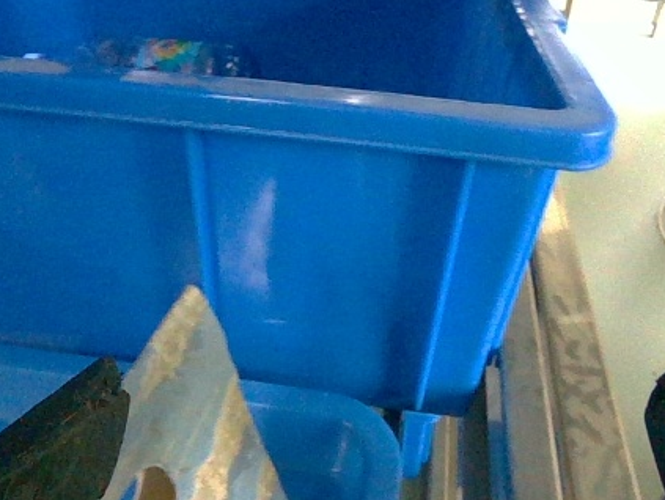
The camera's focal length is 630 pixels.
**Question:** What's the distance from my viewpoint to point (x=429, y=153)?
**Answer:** approximately 20.6 centimeters

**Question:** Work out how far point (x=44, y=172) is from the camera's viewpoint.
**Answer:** approximately 23.9 centimeters

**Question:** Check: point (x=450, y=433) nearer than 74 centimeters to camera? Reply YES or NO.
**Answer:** YES

